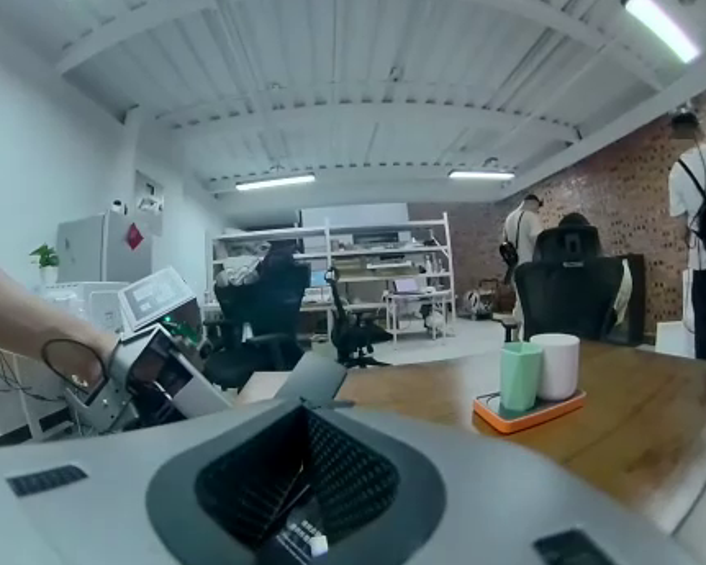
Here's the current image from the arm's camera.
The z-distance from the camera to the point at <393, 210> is 415.2 cm.
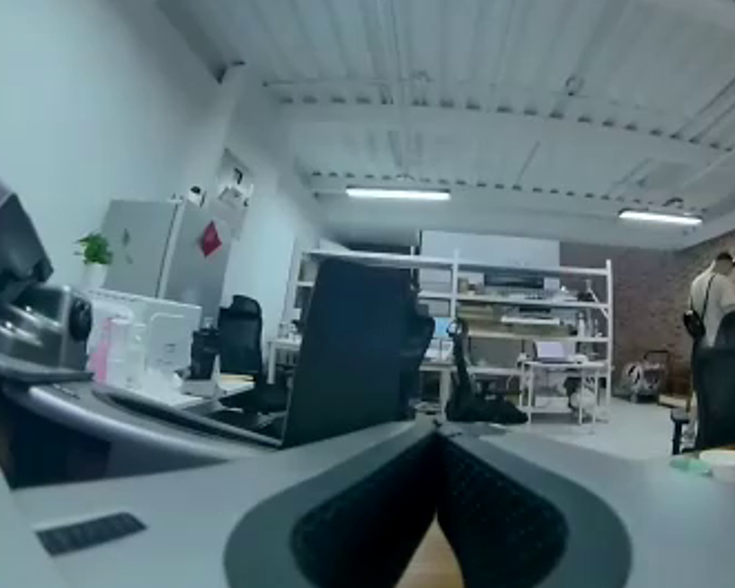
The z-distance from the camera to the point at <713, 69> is 115.4 cm.
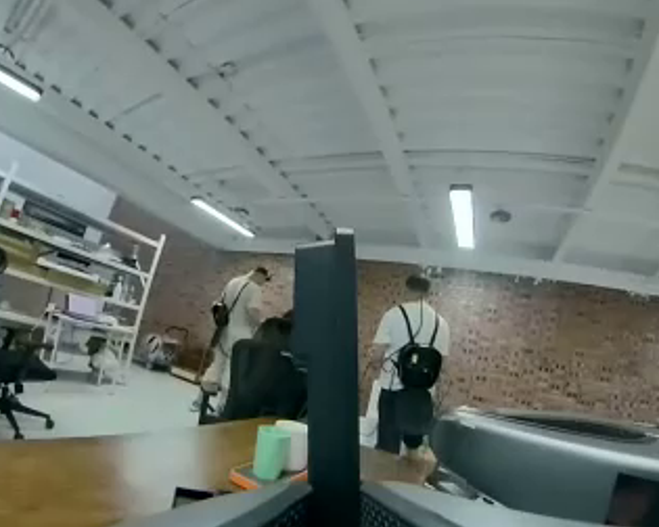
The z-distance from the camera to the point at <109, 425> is 188.6 cm.
